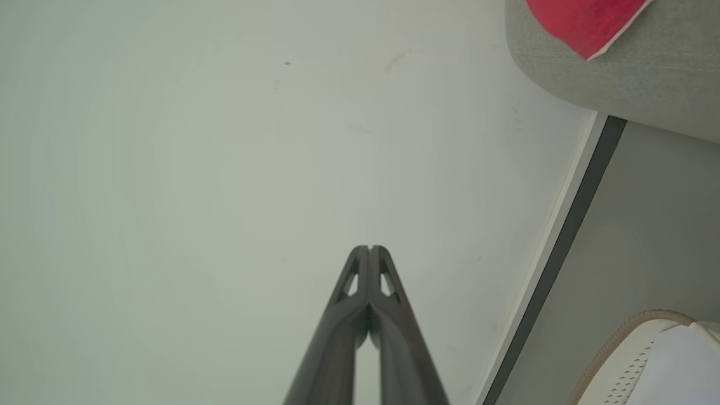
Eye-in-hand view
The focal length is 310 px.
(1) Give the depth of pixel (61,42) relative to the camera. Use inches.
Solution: 18.7
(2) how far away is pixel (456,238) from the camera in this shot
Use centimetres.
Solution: 61.4
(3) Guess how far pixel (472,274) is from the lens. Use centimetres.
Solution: 64.8
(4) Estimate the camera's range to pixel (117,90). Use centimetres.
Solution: 50.6
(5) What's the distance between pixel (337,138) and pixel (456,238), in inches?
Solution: 11.9
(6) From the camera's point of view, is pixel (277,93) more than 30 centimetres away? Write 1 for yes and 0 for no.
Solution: 1
